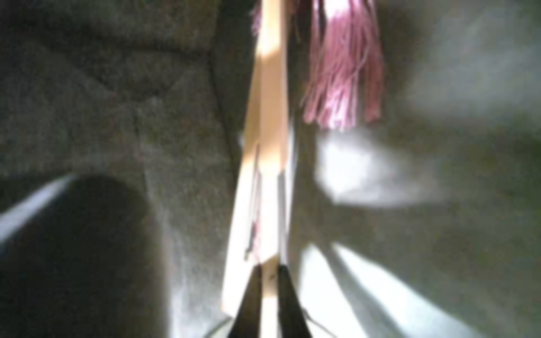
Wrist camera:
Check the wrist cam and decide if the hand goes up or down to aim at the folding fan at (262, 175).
up
